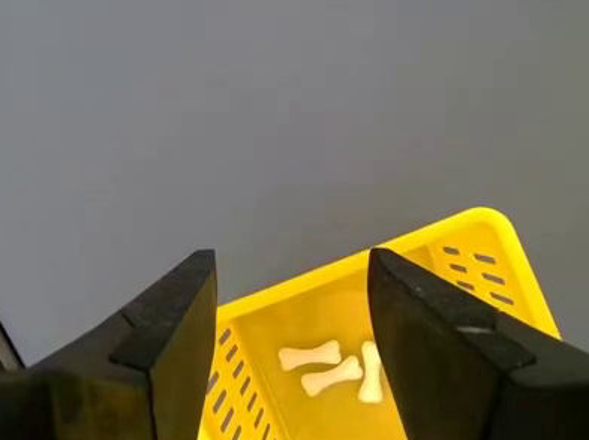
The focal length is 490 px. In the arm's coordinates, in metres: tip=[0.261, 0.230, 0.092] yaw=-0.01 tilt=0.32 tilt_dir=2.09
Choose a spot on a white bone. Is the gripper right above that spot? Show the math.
White bone: pixel (348, 371)
Spot straight below the gripper: (316, 216)
Gap right in the image ≈ 0.015 m
Gap up in the image ≈ -0.064 m
Image right, in the arm's axes = (cos(yaw), sin(yaw)) = (cos(-0.01), sin(-0.01)) = (1.000, -0.010)
Image up, in the arm's axes = (-sin(yaw), cos(yaw)) = (0.010, 1.000)
Move = gap right × image right + gap up × image up = 0.015 × (1.000, -0.010) + (-0.064) × (0.010, 1.000) = (0.014, -0.064) m
Target = tip + move = (0.261, 0.230) + (0.014, -0.064) = (0.275, 0.166) m
Distance to move = √(0.014² + (-0.064)²) = 0.066 m
Lined up (within 0.02 m)? 0.066 ≥ 0.02, so no
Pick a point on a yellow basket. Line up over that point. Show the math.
Yellow basket: pixel (264, 422)
Spot straight below the gripper: (316, 216)
Gap right in the image ≈ -0.018 m
Gap up in the image ≈ -0.083 m
Image right, in the arm's axes = (cos(yaw), sin(yaw)) = (cos(-0.01), sin(-0.01)) = (1.000, -0.010)
Image up, in the arm's axes = (-sin(yaw), cos(yaw)) = (0.010, 1.000)
Move = gap right × image right + gap up × image up = -0.018 × (1.000, -0.010) + (-0.083) × (0.010, 1.000) = (-0.019, -0.083) m
Target = tip + move = (0.261, 0.230) + (-0.019, -0.083) = (0.242, 0.147) m
Distance to move = √((-0.019)² + (-0.083)²) = 0.085 m
Lined up before the move (within 0.02 m)? 0.085 ≥ 0.02, so no
